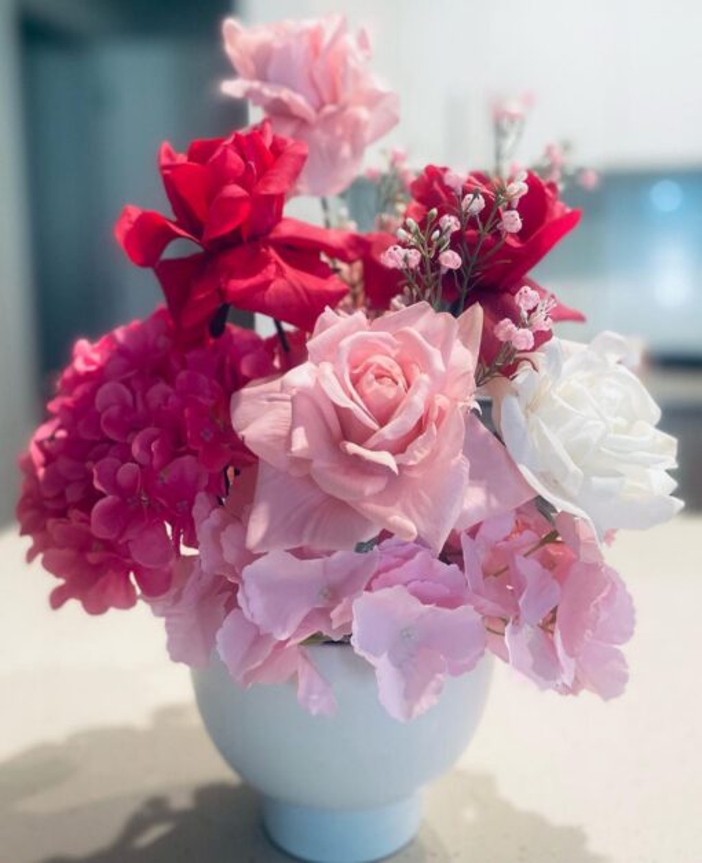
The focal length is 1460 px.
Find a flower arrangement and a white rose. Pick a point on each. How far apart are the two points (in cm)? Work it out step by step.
Flower arrangement: pixel (348, 413), depth ≈ 62.6 cm
White rose: pixel (589, 435), depth ≈ 64.8 cm
Difference in the image plane ≈ 10.7 cm
Depth difference = 64.8 − 62.6 = 2.2 cm
Distance = √(difference in the image plane² + depth difference²) = √(10.7² + 2.2²) = 10.9 cm
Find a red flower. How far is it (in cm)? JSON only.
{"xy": [237, 234], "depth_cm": 69.3}
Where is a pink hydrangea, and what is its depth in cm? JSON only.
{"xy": [131, 456], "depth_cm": 70.2}
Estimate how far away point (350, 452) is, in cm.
61.7
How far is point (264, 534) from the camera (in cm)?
63.5
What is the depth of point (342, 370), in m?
0.625
